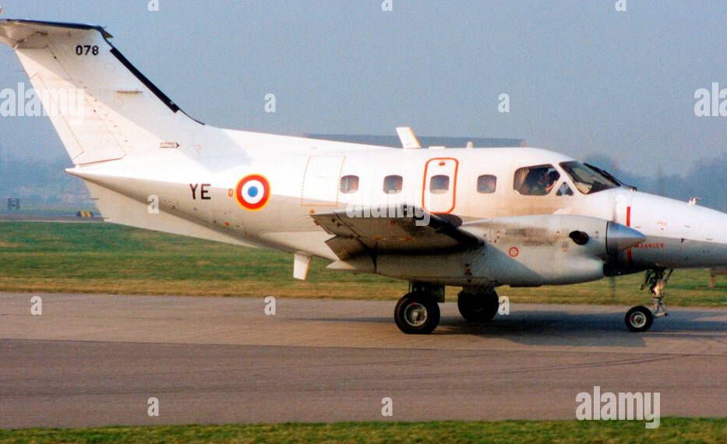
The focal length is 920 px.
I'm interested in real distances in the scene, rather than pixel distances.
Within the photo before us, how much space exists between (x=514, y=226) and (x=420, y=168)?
2355mm

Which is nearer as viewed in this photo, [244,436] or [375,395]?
[244,436]

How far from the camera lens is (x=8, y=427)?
9.53 meters

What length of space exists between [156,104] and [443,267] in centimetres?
707

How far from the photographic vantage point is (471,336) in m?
16.9

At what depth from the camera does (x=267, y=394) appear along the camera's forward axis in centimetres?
1141

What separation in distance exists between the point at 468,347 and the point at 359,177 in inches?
160

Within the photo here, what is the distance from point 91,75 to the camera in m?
19.1

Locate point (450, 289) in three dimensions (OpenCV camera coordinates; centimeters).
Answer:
(250, 193, 2627)

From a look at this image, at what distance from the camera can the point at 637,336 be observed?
16.8m

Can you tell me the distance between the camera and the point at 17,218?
263 feet

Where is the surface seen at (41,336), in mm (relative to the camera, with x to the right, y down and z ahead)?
(-5638, 2017, 16273)

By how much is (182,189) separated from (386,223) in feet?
16.2

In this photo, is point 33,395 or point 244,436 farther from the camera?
point 33,395

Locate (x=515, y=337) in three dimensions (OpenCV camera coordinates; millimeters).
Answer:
(2772, 2110, 16703)

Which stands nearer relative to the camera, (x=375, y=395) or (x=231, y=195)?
(x=375, y=395)

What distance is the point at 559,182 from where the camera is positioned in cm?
1682

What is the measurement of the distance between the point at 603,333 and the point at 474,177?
3846 millimetres

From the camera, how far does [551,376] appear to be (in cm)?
1273

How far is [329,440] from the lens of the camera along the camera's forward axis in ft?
29.0

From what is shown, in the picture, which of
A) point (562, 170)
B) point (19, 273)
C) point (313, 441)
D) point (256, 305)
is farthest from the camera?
point (19, 273)

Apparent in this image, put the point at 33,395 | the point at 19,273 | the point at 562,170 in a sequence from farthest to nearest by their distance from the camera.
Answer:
the point at 19,273 > the point at 562,170 > the point at 33,395

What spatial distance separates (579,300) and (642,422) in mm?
14350
